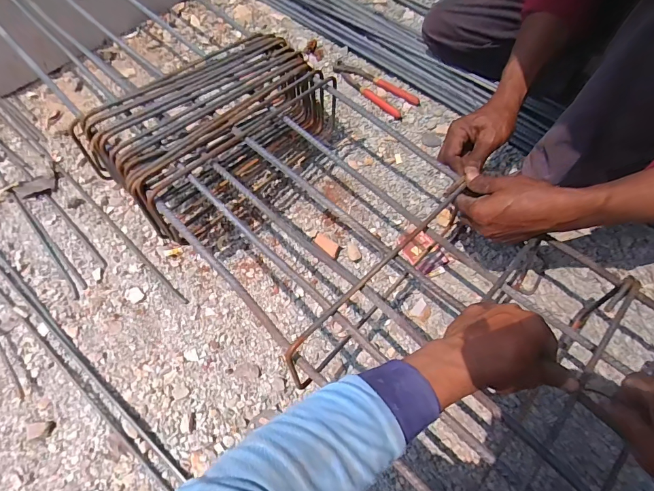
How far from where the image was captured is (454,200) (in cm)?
51.2

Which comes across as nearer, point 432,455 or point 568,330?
point 568,330

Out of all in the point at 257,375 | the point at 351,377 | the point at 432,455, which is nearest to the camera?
the point at 351,377

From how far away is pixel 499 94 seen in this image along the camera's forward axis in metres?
0.53

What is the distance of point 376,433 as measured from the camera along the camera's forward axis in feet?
0.92

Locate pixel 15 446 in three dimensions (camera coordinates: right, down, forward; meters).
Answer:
(-0.455, 0.294, 0.560)

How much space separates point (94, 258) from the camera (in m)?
0.69

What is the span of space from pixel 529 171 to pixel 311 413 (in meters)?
0.50

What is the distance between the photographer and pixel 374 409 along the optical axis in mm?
284

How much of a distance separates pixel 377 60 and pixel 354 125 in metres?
0.21

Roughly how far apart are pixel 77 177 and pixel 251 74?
1.445 feet

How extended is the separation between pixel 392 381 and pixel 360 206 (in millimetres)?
439

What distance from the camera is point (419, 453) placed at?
20.52 inches

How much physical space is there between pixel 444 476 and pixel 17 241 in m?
0.83

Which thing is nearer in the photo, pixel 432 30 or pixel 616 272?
pixel 616 272

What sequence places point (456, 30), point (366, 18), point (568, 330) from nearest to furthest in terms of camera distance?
point (568, 330), point (456, 30), point (366, 18)

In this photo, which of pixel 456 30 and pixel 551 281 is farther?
pixel 456 30

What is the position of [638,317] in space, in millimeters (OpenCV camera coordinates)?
(470, 108, 579)

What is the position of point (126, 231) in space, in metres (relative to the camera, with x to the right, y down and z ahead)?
(-0.371, -0.026, 0.710)

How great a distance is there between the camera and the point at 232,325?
0.62 metres

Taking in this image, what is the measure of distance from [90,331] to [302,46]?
763 millimetres

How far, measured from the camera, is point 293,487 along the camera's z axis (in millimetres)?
241

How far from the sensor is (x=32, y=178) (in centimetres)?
78.1
